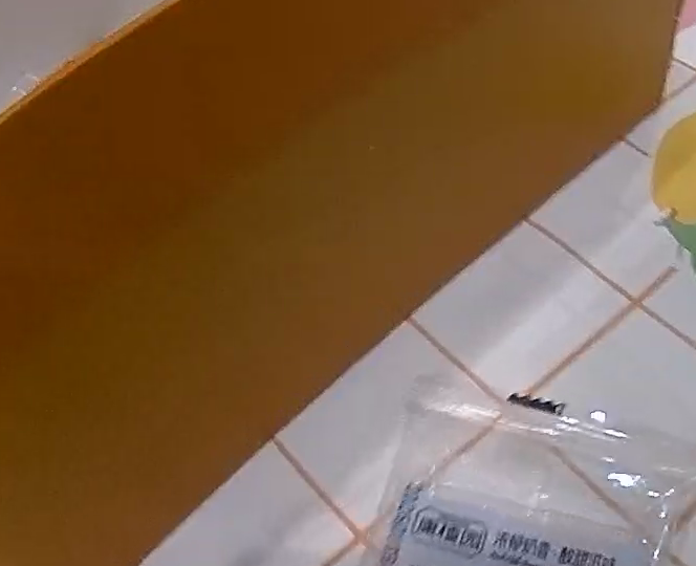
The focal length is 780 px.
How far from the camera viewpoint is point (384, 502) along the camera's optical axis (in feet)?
0.583

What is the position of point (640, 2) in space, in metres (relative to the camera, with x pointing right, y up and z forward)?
(0.076, 0.080, 0.196)

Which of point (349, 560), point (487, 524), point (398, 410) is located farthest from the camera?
point (398, 410)

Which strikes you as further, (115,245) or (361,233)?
(361,233)

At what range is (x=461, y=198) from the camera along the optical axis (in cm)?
19.2

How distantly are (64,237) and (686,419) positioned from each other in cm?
14.3

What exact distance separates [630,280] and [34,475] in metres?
0.155

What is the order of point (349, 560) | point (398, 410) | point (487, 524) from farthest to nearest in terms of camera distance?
point (398, 410) → point (349, 560) → point (487, 524)

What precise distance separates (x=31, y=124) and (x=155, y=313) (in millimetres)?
48

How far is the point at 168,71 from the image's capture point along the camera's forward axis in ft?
0.384

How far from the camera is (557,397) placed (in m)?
0.185

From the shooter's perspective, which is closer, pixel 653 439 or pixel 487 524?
pixel 487 524

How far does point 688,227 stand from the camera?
0.688 ft

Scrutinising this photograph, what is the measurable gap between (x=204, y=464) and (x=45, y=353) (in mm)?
63

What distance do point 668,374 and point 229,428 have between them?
10.8 centimetres

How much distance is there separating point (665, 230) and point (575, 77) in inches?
2.05

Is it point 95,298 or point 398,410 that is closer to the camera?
point 95,298

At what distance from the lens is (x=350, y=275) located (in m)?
0.178

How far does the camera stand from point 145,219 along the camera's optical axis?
0.129 m

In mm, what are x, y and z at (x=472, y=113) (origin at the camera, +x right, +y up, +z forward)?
(27, 39, 175)

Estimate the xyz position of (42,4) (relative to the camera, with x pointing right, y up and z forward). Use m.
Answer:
(-0.128, 0.119, 0.295)

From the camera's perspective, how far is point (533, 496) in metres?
0.170

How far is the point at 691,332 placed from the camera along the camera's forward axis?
18.9 cm
